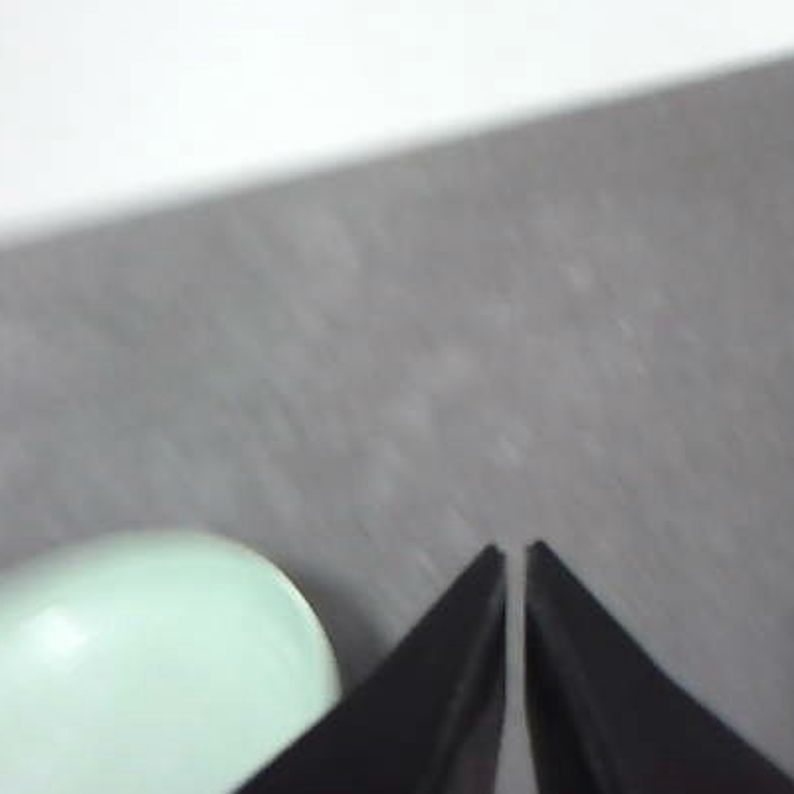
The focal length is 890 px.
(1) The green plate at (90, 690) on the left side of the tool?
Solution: Yes
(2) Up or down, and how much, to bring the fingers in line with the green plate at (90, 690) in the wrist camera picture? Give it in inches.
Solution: It's 6.0 inches down.
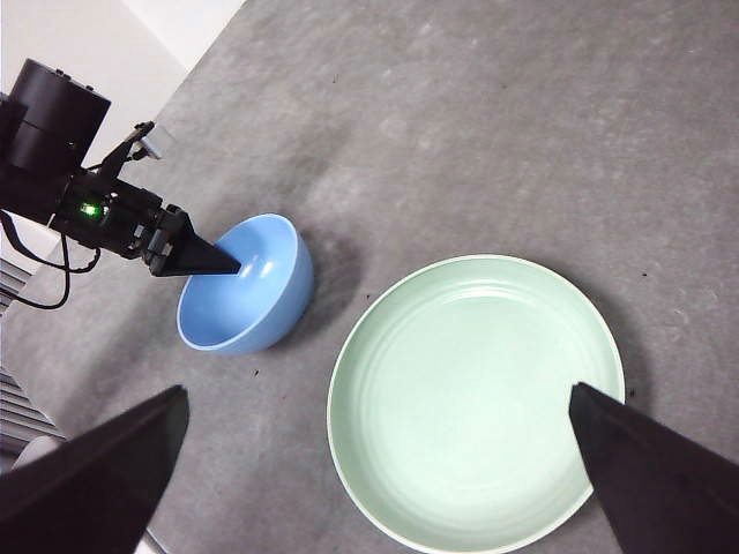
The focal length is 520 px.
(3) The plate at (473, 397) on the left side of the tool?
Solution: No
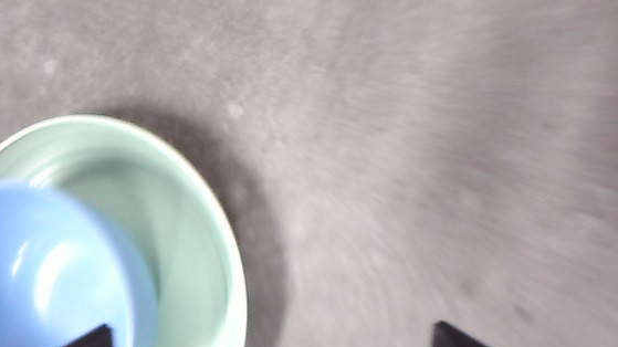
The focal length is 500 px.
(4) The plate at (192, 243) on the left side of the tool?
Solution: Yes
